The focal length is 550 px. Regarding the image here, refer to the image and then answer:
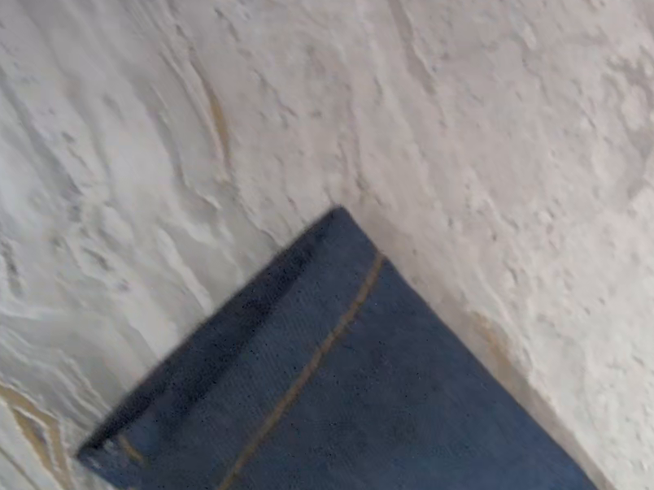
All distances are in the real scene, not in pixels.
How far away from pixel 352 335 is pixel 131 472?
0.201 feet

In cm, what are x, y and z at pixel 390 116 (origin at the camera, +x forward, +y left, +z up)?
(15.5, -1.7, 3.0)

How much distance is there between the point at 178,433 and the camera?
0.403 feet

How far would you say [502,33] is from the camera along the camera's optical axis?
0.556ft

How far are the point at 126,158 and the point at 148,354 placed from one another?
0.043 meters

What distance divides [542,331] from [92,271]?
0.397ft

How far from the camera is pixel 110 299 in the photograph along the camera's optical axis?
127 millimetres

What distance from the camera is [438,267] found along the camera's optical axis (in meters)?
0.150

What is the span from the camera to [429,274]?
0.490 feet

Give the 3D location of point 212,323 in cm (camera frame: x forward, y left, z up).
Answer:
(13.0, 2.8, -1.9)

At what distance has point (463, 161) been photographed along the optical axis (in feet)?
0.520

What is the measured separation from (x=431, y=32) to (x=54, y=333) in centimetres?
12.3

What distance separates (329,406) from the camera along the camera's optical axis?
0.132 meters

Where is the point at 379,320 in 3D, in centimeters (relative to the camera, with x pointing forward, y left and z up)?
(14.1, -1.3, -2.0)

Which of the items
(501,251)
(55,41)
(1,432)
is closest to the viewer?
(1,432)

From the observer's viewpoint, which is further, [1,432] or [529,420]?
[529,420]

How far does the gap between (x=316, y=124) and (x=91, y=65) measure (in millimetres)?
54

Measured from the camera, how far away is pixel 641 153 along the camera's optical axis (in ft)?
0.576

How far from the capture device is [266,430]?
127 millimetres

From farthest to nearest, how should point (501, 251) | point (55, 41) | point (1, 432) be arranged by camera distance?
point (501, 251) > point (55, 41) > point (1, 432)

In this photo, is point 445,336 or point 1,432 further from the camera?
point 445,336

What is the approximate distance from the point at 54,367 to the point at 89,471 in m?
0.023

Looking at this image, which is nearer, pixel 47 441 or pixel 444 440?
pixel 47 441
